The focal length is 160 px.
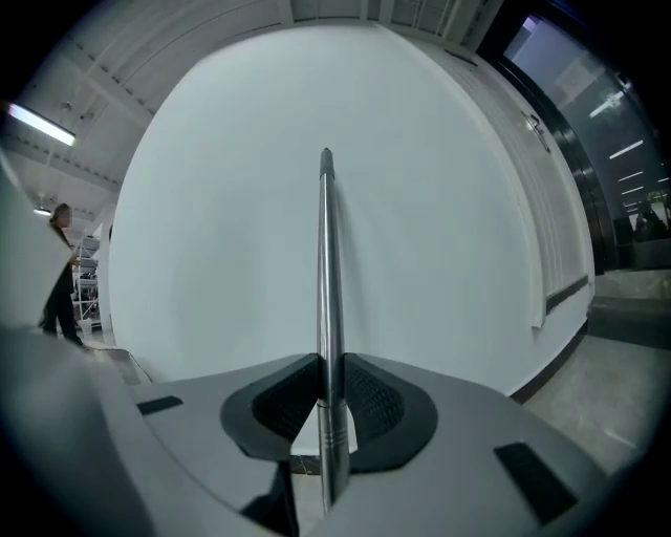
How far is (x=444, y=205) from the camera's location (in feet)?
0.963

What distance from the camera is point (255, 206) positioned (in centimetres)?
30.3

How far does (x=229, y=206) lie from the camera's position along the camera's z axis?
30.5cm

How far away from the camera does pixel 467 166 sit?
30.5 cm

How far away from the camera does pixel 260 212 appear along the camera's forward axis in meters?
0.301
